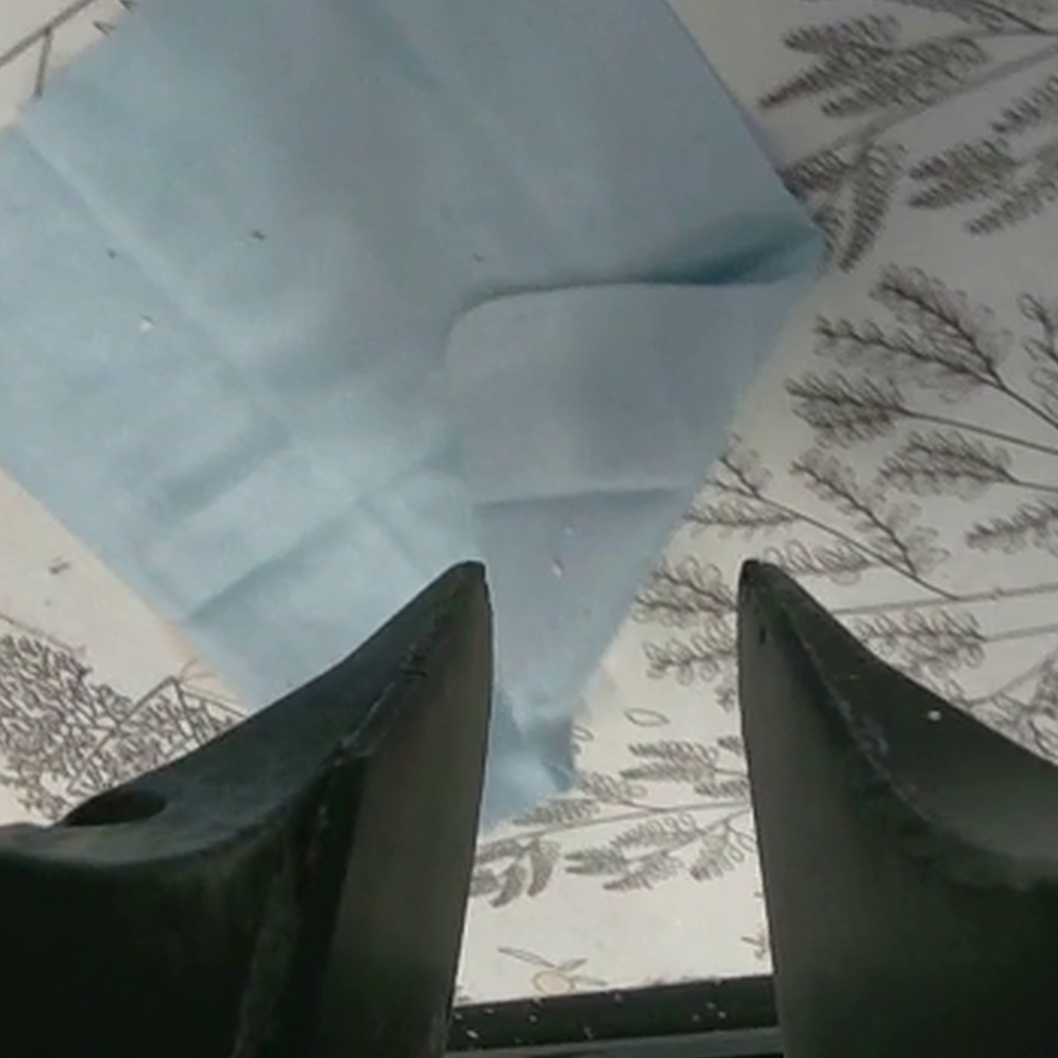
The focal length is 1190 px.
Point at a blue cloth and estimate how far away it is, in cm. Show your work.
Pixel: (339, 284)
Edge pixels: (136, 8), (672, 533)
Apparent size = sqrt((672 - 136)^2 + (533 - 8)^2) = 750 px
True size ≈ 10.4 cm
Distance from the camera = focal length * true size / apparent size = 1190 * 10.4 / 750 = 16.5 cm
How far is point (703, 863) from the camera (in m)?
0.216
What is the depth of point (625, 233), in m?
0.156
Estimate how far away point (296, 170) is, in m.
0.161
